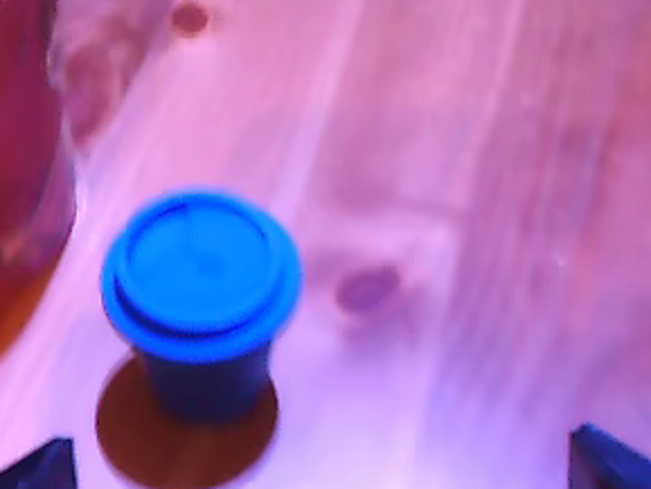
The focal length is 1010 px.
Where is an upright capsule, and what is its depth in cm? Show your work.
Pixel: (201, 280)
Edge pixels: (103, 270), (281, 334)
Size in pixels = √((281 - 103)² + (334 - 270)²) = 189 px
True size ≈ 3.4 cm
Distance = focal length × true size / size in pixels = 1010 × 3.4 / 189 = 18.2 cm
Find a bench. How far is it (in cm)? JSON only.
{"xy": [609, 140], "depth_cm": 26.1}
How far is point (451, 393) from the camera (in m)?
0.216
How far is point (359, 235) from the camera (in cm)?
24.1
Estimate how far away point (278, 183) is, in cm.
25.0
